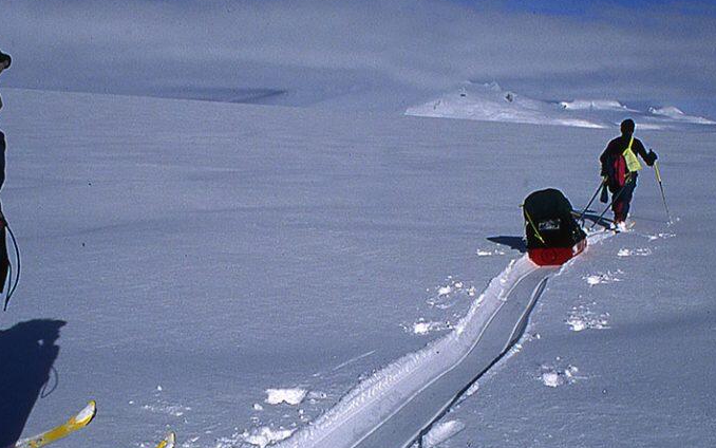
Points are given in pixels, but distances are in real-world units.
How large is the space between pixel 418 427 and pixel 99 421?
5.14 feet

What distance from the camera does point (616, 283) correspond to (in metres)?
6.36

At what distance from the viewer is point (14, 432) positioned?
127 inches

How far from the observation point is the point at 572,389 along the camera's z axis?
3.75 m

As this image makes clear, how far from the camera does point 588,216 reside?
34.4 ft

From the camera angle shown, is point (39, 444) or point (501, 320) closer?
point (39, 444)

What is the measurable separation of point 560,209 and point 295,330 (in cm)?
375

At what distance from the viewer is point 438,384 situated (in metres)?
4.05

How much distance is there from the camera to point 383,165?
17.2 metres

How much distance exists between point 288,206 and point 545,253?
436 centimetres

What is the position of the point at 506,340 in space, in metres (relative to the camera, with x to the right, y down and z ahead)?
(1.04, 0.82, 4.88)

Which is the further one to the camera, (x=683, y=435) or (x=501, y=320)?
(x=501, y=320)

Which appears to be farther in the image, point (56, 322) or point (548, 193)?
point (548, 193)

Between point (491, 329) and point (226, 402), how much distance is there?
234cm

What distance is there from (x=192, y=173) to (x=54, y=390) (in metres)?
10.4

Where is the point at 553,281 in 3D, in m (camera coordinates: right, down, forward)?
(1.82, 0.54, 6.54)

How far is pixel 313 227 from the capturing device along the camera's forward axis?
8.79 metres

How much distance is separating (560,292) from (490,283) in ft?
1.94

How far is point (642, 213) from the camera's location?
1114cm

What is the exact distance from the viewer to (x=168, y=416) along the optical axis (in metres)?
3.39

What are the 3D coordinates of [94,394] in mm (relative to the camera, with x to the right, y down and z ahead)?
(-1420, 920, 3657)

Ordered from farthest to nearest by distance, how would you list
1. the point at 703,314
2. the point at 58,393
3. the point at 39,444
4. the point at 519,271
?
the point at 519,271
the point at 703,314
the point at 58,393
the point at 39,444

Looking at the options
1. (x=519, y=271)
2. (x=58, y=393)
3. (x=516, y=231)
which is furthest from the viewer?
(x=516, y=231)
